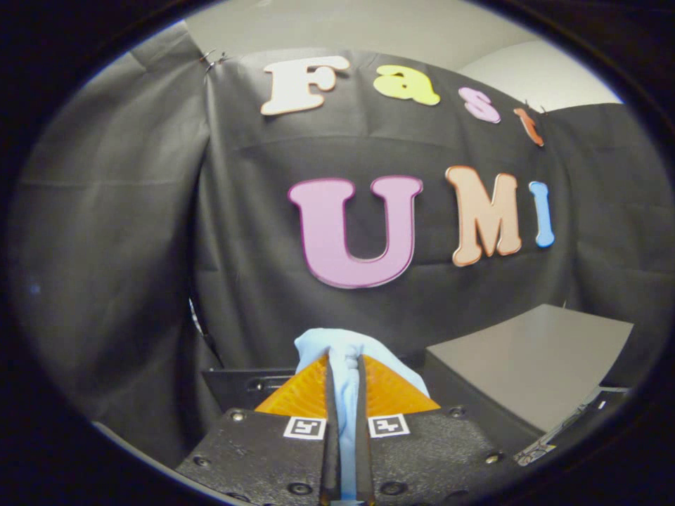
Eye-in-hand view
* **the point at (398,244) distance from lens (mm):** 532
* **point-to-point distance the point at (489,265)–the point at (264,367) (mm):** 702
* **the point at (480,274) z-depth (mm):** 567
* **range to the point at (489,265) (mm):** 567
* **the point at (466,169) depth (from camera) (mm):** 508
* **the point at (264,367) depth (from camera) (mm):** 502
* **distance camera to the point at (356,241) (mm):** 532
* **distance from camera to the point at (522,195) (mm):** 574
